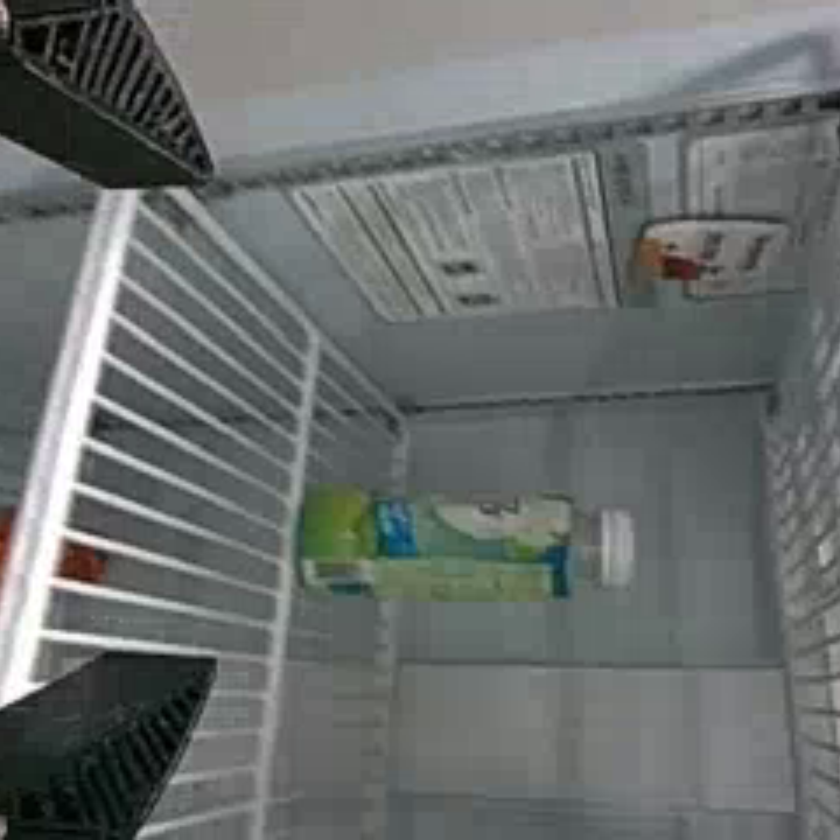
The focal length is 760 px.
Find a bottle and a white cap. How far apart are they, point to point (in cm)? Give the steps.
Bottle: pixel (390, 547), depth ≈ 39.5 cm
White cap: pixel (617, 526), depth ≈ 39.5 cm
Gap across the image ≈ 11.9 cm
Depth gap = 39.5 − 39.5 = 0.0 cm
Distance = √(gap across the image² + depth gap²) = √(11.9² + 0.0²) = 11.9 cm
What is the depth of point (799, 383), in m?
0.43
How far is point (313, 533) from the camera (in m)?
0.40
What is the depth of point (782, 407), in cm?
49.4
